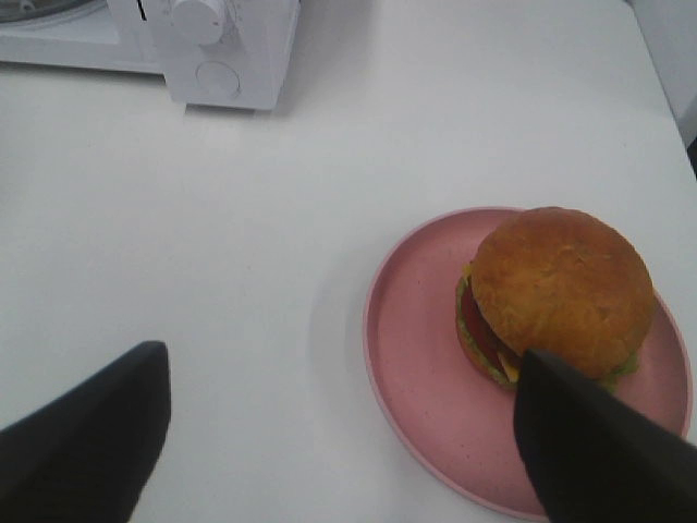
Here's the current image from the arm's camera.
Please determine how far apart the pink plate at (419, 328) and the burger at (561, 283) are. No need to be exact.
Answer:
About 11 cm
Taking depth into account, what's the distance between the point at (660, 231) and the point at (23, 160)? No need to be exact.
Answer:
About 52 cm
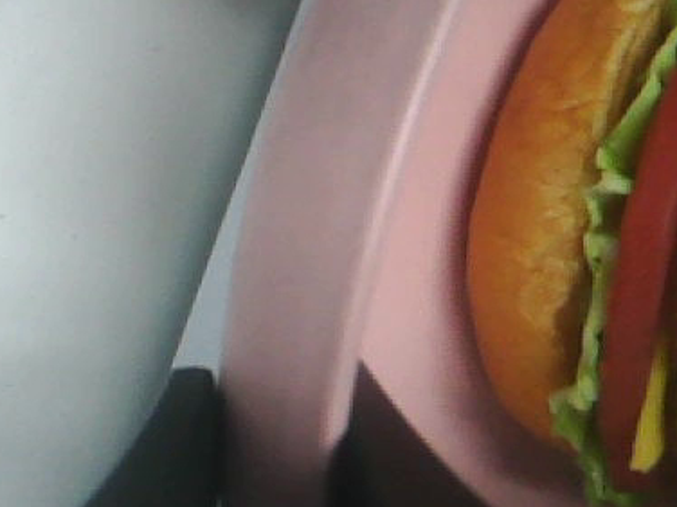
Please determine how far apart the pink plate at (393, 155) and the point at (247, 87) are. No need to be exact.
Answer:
About 14 cm
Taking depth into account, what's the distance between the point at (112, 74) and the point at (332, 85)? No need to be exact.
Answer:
About 11 cm
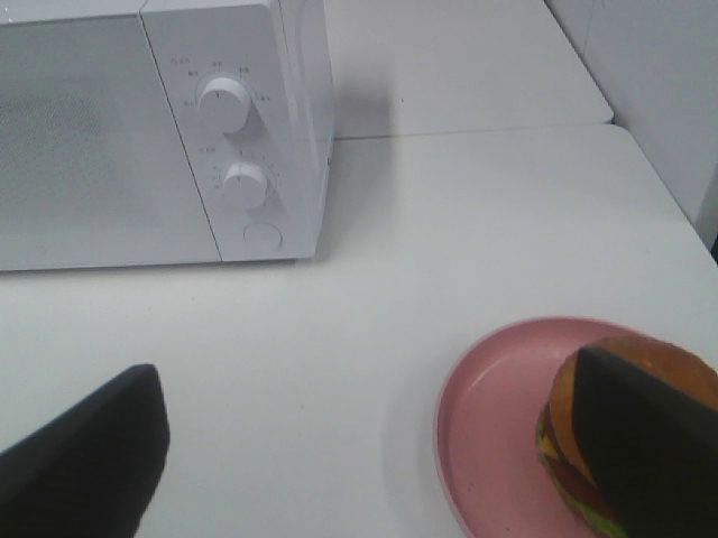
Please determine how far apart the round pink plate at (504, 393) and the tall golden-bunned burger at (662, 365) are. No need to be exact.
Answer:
About 13 cm
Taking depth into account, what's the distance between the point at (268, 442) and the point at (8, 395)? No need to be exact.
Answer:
About 22 cm
